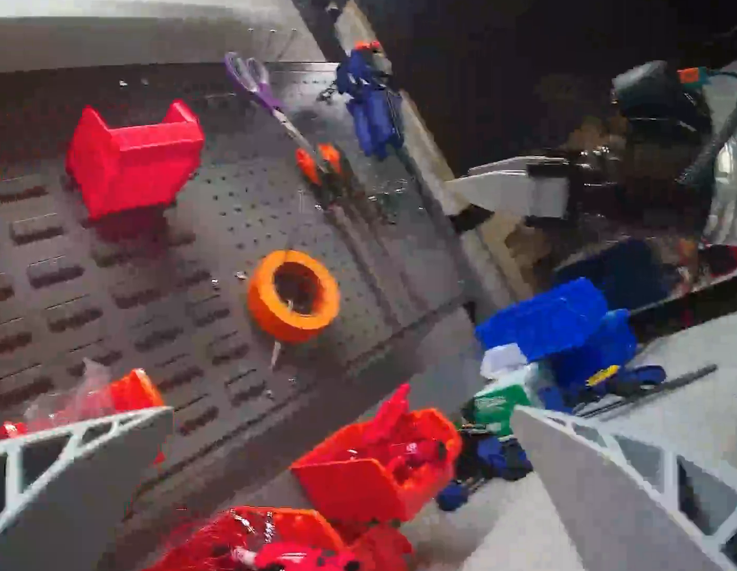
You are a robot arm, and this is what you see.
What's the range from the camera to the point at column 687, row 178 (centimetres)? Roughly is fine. 28 centimetres
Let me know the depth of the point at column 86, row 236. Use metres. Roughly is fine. 0.54 metres
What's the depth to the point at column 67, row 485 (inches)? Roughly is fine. 3 inches
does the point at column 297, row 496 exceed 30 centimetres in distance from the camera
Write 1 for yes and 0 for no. 1
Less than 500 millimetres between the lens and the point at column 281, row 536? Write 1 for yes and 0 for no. 1
